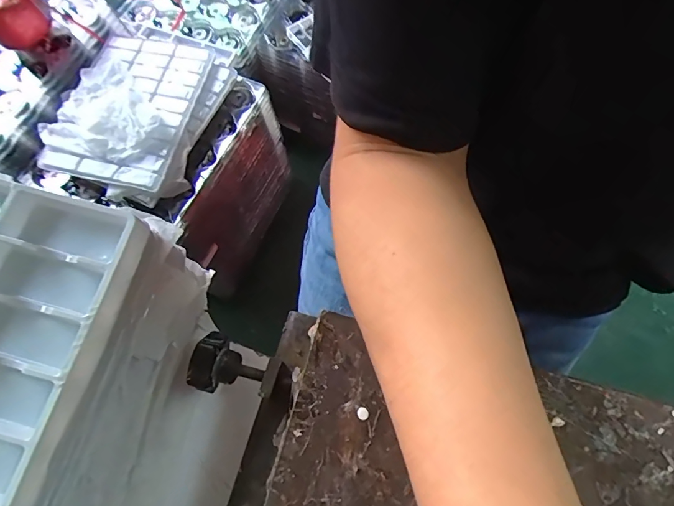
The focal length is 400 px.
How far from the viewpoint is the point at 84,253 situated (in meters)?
0.236

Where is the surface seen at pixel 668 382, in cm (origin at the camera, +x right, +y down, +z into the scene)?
(79.4, 31.0, 96.5)

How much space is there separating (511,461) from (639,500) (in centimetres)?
15.2

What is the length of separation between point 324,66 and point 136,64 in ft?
2.186

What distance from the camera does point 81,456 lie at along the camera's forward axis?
0.761ft

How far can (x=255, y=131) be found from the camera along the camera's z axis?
2.672ft

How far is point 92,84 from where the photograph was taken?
72.3 cm

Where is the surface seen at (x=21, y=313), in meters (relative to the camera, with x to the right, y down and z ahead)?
(-0.175, 0.033, 0.223)

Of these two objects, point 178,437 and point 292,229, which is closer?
point 178,437

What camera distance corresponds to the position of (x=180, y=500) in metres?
0.283

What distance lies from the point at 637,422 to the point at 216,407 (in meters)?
0.274

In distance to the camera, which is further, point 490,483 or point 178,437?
point 178,437

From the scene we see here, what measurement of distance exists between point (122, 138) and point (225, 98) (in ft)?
0.660

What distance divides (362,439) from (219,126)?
69.1 centimetres

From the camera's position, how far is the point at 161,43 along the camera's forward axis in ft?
2.603

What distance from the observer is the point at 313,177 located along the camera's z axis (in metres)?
1.108

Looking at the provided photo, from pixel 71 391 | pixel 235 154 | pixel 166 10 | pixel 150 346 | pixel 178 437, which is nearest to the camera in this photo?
pixel 71 391

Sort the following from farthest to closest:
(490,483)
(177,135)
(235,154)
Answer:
1. (235,154)
2. (177,135)
3. (490,483)

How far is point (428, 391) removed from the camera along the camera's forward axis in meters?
0.150

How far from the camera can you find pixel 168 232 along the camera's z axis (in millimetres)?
271

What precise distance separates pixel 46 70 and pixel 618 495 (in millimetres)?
949

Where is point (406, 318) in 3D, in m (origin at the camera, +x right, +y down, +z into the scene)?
(0.029, 0.028, 0.169)

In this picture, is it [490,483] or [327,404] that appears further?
[327,404]
